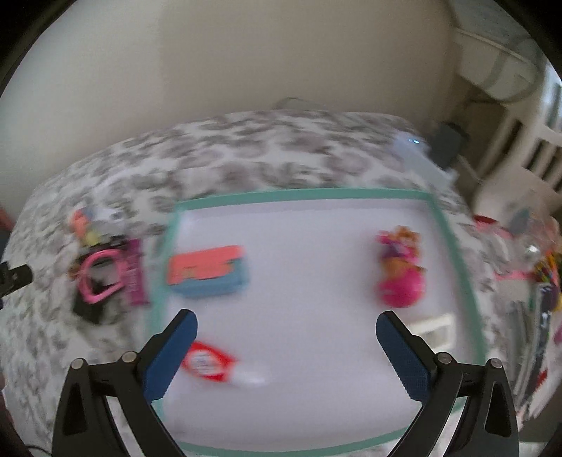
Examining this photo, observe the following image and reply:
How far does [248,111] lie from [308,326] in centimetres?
39.1

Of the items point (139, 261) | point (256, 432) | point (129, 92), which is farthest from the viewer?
point (129, 92)

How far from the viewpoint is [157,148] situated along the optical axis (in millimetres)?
317

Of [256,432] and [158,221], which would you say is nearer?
[256,432]

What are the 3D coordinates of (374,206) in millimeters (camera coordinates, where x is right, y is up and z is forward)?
(102, 47, 228)

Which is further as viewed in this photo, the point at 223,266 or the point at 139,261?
the point at 139,261

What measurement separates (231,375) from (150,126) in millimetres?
523

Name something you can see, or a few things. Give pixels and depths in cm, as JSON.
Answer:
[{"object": "grey floral tablecloth", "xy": [246, 151], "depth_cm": 28.8}, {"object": "small cream-coloured block", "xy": [434, 327], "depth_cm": 13.7}]

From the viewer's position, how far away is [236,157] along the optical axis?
282 millimetres

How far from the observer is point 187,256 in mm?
184

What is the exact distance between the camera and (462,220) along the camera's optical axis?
22.7 cm

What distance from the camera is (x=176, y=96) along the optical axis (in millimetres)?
330

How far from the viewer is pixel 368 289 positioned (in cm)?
18.6

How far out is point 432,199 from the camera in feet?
0.684

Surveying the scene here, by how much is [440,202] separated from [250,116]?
1.159 feet

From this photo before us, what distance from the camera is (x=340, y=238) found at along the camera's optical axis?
212 mm

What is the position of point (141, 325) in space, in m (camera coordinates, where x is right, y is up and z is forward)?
(-0.144, -0.077, 0.172)

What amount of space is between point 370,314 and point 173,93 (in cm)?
51.4
